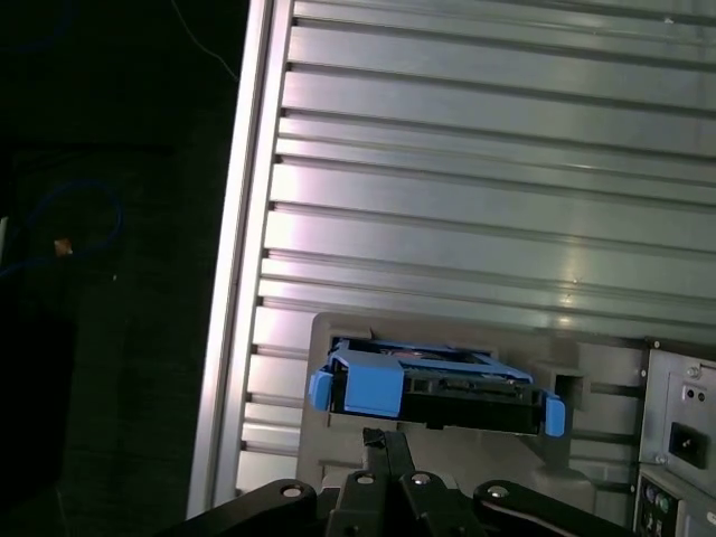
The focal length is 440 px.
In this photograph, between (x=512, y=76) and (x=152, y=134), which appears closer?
(x=512, y=76)

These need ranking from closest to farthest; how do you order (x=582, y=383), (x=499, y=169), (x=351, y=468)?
(x=582, y=383) < (x=351, y=468) < (x=499, y=169)

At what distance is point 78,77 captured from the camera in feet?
3.957

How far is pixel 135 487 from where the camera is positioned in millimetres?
1162

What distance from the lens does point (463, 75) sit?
371 mm

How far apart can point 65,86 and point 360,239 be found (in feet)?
4.138

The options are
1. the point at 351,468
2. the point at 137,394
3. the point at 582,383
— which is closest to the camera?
the point at 582,383

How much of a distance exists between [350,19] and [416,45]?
6.1 centimetres

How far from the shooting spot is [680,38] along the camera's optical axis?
1.216 feet

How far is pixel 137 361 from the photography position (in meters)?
1.177

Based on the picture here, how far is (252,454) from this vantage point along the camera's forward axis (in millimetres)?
362

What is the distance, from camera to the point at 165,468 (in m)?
1.165

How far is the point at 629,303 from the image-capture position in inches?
14.38

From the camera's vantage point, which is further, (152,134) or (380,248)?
(152,134)

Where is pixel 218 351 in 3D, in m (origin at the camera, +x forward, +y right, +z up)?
(0.363, -0.115, -0.064)

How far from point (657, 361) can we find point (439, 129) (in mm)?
260

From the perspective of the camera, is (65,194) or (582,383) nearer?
(582,383)

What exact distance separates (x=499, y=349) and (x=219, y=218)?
98.4cm

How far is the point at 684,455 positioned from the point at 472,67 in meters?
0.343

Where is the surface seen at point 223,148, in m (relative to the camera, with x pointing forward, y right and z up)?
(1.195, -0.366, 0.341)

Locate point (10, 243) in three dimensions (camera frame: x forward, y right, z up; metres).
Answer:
(1.184, -0.941, 0.083)

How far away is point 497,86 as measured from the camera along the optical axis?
37.1 cm

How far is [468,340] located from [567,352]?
82 mm
